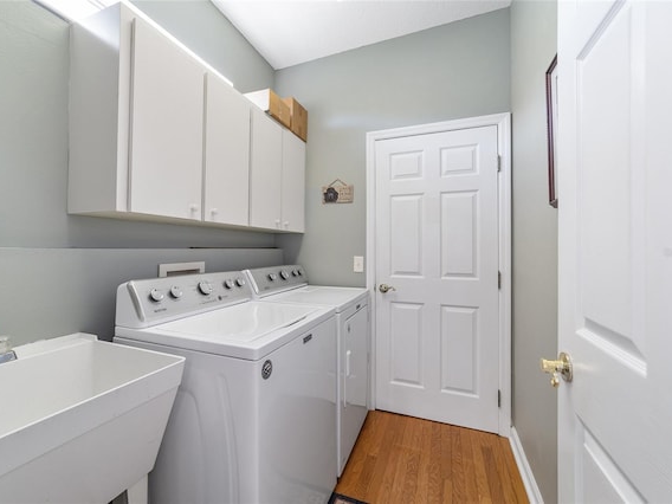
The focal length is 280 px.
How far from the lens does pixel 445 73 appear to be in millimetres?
2130

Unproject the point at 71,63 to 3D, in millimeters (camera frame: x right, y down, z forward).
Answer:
(-1113, -793, 1157)

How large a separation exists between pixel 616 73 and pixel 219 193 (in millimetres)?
1536

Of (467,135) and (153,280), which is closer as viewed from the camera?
(153,280)

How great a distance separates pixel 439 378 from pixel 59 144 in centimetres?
252

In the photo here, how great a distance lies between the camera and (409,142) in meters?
2.18

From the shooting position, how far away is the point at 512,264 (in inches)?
75.7

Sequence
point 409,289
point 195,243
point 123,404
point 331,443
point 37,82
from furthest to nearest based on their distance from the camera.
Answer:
point 409,289
point 195,243
point 331,443
point 37,82
point 123,404

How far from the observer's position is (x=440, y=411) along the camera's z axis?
2.09 meters

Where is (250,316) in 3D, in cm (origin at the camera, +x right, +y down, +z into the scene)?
(-41, 31, 134)

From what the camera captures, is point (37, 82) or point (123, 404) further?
point (37, 82)

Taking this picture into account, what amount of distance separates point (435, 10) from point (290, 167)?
4.89ft

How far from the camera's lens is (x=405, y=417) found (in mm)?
2151

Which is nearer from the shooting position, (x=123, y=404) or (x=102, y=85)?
(x=123, y=404)

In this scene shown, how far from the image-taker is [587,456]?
0.63m

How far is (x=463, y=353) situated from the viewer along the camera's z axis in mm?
2055

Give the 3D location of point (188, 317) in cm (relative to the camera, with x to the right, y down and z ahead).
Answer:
(-69, 30, 130)

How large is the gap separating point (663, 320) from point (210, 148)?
1671 mm

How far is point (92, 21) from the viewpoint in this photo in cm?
111

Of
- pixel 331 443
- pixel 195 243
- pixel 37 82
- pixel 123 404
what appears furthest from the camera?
pixel 195 243

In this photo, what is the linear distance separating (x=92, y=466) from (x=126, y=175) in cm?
95

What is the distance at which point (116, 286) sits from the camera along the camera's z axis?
130cm

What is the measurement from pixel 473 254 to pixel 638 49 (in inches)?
65.9
